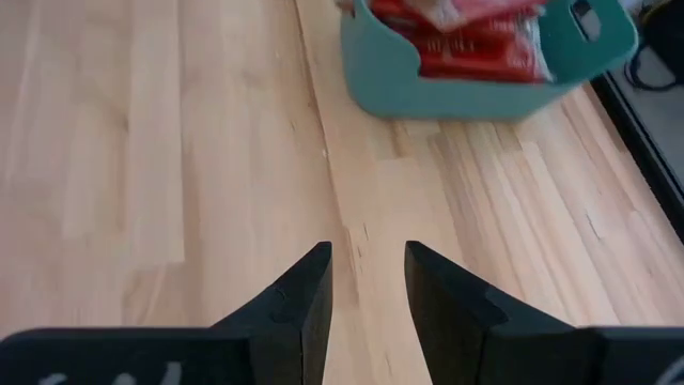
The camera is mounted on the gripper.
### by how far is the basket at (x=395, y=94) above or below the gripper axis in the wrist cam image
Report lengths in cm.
up 2.9 centimeters

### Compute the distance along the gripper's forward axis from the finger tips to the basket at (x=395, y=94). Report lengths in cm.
around 25.2 centimeters

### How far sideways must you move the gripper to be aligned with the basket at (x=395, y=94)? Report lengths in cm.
right 4.3 centimeters

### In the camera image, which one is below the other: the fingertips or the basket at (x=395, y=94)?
the fingertips

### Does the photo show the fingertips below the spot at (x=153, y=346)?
no

